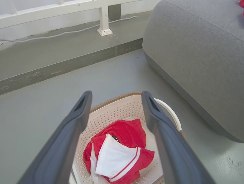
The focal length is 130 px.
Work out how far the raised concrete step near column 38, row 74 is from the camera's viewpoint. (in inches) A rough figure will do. Approx. 21 in.
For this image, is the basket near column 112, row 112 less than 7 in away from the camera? No.
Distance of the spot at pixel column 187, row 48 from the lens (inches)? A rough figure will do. Approx. 15 in.
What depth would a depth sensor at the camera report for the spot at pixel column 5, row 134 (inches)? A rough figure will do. Approx. 16 in.
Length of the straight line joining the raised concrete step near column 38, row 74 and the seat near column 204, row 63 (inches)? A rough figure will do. Approx. 25 in.
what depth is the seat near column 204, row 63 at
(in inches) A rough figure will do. Approx. 14 in.
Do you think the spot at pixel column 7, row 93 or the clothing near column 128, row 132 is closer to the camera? The clothing near column 128, row 132.
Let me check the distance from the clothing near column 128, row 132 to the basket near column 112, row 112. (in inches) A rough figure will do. Approx. 4 in.
